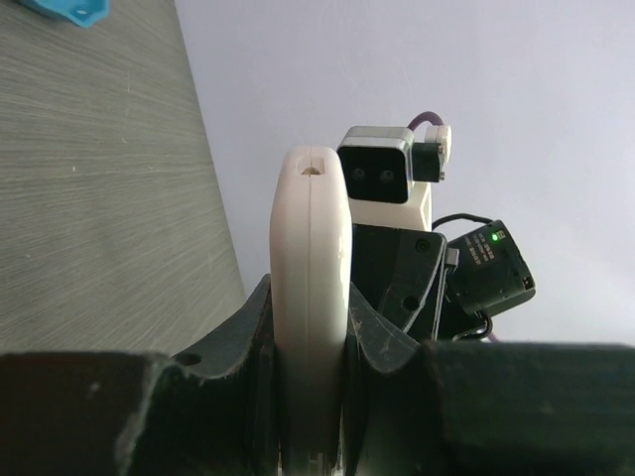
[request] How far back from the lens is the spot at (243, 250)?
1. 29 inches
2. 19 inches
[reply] 1. 29 inches
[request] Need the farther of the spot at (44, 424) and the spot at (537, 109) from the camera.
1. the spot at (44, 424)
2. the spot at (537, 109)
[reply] 2. the spot at (537, 109)
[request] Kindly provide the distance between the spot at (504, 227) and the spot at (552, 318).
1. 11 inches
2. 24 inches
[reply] 2. 24 inches
